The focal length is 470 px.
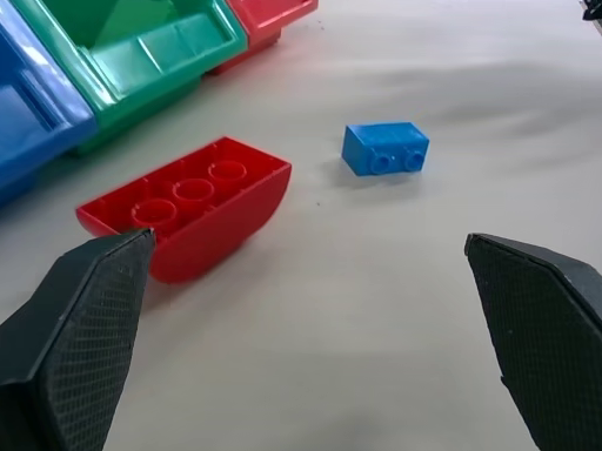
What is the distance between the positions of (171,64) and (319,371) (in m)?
0.16

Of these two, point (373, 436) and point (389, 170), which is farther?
point (389, 170)

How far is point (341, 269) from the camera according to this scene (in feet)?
0.52

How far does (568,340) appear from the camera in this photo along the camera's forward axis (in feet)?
0.23

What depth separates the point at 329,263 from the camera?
6.33 inches

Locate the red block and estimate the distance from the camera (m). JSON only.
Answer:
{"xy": [193, 209], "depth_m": 0.141}

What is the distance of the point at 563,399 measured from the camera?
0.07 m

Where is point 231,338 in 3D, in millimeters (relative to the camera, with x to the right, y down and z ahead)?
(-20, 32, 131)

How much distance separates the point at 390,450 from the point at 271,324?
0.05 m

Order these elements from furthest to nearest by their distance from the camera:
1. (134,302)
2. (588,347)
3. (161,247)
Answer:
(161,247) > (134,302) > (588,347)

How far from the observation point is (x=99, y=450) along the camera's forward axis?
0.07 m

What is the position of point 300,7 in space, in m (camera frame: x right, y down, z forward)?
(0.000, -0.159, 0.334)

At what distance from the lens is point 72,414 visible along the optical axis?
0.203 ft

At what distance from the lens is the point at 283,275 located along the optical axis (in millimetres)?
154

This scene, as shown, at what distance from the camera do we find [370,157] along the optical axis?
0.664 ft

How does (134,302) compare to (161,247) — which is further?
(161,247)

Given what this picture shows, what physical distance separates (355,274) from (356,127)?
83 millimetres
